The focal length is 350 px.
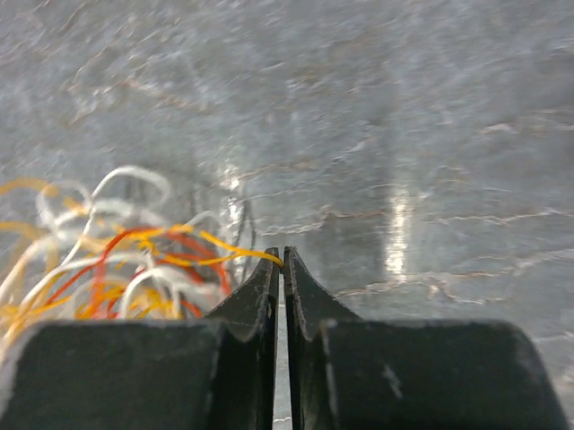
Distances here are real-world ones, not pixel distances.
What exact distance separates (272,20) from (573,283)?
184 mm

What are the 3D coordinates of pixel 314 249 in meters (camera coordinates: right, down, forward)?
(0.015, 0.017, 0.177)

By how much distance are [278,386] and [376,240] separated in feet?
0.32

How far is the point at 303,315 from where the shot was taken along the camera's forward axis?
82 mm

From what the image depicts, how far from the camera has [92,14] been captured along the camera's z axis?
185mm

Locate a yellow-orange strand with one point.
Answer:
(235, 252)

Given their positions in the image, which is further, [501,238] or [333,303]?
[501,238]

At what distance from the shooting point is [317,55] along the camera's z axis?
16.5cm

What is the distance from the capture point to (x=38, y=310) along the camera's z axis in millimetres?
213

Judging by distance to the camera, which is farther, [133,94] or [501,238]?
[133,94]

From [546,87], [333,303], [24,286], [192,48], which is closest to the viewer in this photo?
[333,303]

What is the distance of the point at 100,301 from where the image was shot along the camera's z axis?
199 mm

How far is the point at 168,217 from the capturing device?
7.53 inches

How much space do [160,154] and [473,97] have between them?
0.509 feet

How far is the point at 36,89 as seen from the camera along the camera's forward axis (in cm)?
19.8

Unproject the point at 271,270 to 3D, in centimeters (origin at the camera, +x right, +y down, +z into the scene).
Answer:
(-0.5, 1.9, 11.9)

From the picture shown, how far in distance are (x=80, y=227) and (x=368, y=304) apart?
0.17 meters

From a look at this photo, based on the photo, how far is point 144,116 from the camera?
186 millimetres
